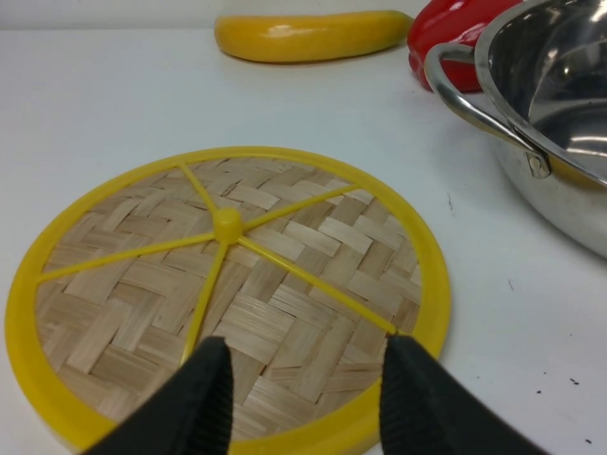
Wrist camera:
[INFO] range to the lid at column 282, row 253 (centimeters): 28.2
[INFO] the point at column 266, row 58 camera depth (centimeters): 47.9
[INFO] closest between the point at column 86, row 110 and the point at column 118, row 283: point at column 118, row 283
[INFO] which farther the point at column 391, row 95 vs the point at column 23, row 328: point at column 391, row 95
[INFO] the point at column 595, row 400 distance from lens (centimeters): 25.9
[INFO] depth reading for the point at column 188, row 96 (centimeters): 45.1
